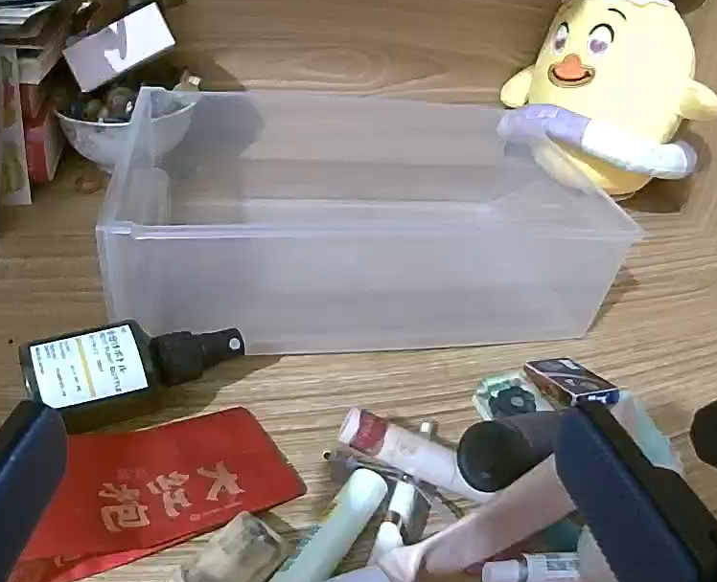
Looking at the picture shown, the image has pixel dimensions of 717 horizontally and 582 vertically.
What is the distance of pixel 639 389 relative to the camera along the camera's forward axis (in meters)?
0.296

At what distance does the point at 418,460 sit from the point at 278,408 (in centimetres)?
7.2

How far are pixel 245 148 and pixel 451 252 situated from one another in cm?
17.6

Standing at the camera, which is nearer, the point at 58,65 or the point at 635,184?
the point at 58,65

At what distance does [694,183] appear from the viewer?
46.2 cm

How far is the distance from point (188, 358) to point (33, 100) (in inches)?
8.58

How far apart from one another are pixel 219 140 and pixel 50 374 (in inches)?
8.19

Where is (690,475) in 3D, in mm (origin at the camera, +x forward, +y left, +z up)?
(249, -165, -94)

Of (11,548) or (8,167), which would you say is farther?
(8,167)

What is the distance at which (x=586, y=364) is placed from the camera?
0.308m

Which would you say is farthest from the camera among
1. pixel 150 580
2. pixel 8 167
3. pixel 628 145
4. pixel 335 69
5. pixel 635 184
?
pixel 335 69

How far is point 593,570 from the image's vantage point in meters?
0.187

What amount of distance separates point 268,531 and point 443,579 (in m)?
0.067

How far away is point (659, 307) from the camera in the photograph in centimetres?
35.9

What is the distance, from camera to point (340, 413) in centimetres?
26.0

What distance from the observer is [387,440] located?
8.49 inches

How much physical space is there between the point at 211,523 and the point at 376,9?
1.354ft

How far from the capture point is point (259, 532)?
195 mm

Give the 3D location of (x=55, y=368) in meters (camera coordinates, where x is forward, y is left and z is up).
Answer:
(0.201, 0.113, -0.031)

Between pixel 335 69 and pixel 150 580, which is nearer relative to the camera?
pixel 150 580

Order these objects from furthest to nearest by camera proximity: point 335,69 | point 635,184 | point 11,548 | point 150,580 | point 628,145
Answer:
point 335,69 > point 635,184 > point 628,145 > point 150,580 > point 11,548

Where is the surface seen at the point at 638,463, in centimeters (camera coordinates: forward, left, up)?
(8.7, -4.7, -2.9)

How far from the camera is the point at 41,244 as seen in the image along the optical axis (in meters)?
0.321
